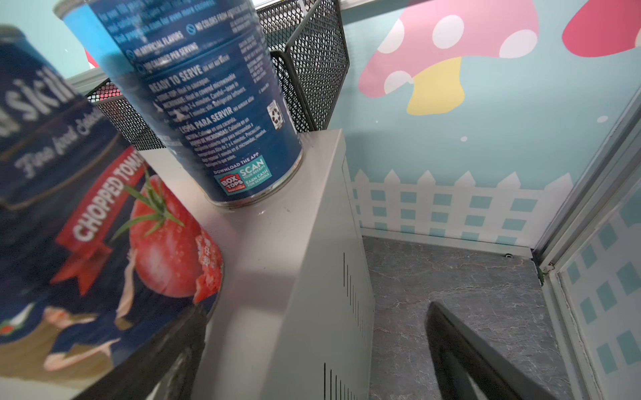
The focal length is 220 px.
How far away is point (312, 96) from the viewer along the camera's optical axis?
196mm

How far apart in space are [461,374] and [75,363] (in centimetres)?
12.4

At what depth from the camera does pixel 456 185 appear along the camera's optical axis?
15.60 inches

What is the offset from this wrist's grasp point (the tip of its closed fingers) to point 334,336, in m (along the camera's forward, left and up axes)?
(0.069, -0.015, -0.049)

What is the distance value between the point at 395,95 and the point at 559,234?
0.347m

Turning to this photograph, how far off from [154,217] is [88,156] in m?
0.027

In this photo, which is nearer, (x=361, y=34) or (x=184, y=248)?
(x=184, y=248)

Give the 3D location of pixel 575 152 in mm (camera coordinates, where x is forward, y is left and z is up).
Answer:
(301, -350, 47)

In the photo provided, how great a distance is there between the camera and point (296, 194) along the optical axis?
0.147 m

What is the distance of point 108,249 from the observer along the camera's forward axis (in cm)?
6.9

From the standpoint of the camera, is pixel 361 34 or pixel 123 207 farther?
pixel 361 34

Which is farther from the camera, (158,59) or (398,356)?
(398,356)

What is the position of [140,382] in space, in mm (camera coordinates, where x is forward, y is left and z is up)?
(60, 47, -48)

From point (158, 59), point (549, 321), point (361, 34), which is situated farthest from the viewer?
point (549, 321)

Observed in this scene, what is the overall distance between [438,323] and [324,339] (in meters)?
0.084

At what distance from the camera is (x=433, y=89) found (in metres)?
0.308

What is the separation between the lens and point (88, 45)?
0.095 m

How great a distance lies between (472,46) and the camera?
0.264 m

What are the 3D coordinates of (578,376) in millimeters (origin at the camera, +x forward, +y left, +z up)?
(307, -360, -238)

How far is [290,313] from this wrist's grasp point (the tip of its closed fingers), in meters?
0.011

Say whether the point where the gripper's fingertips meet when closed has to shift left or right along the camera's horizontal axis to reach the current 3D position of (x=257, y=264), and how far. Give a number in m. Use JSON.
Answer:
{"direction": "left", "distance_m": 0.029}

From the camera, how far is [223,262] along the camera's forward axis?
0.409 ft

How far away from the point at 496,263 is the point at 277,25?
514 millimetres

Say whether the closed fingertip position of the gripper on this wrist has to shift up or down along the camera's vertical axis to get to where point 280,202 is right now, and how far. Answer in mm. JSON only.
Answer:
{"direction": "up", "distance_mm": 43}

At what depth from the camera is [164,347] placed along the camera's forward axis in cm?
7.1

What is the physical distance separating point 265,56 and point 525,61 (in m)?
0.309

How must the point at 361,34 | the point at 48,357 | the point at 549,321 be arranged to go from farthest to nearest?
1. the point at 549,321
2. the point at 361,34
3. the point at 48,357
